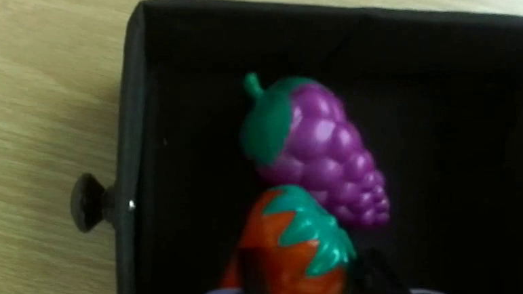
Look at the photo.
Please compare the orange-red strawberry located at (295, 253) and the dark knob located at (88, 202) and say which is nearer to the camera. The orange-red strawberry
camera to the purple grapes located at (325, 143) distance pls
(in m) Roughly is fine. 0.18 m
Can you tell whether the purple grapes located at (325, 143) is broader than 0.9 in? Yes
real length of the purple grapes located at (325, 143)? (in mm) 65 mm
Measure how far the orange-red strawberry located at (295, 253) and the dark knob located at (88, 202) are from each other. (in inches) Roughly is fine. 3 in
